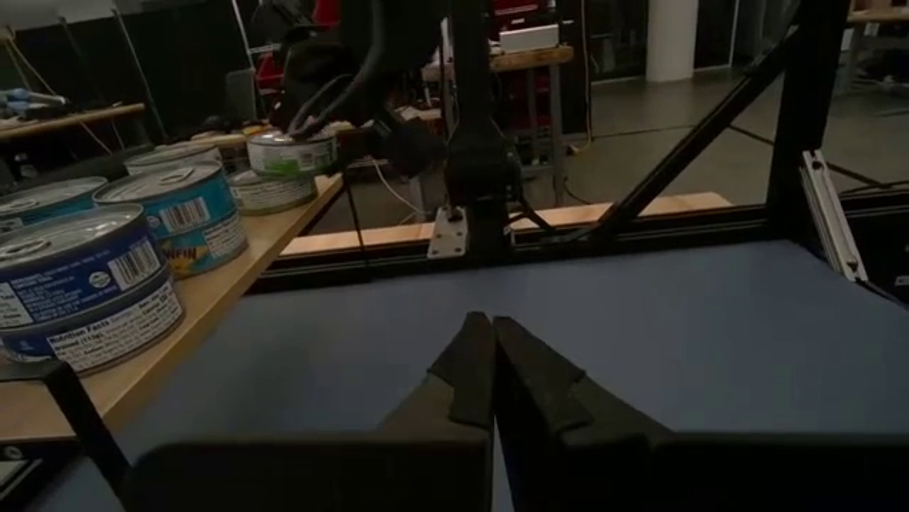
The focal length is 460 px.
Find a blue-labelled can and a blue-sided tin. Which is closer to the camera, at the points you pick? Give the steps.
Blue-labelled can: at (54, 199), depth ≈ 32.6 cm
Blue-sided tin: at (95, 339), depth ≈ 22.6 cm
Compare the depths: 22.6 < 32.6
Closer to the camera: blue-sided tin
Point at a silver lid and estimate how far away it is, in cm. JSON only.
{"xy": [36, 242], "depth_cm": 23.0}
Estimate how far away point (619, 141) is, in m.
3.927
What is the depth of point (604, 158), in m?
3.562
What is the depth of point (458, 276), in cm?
58.7
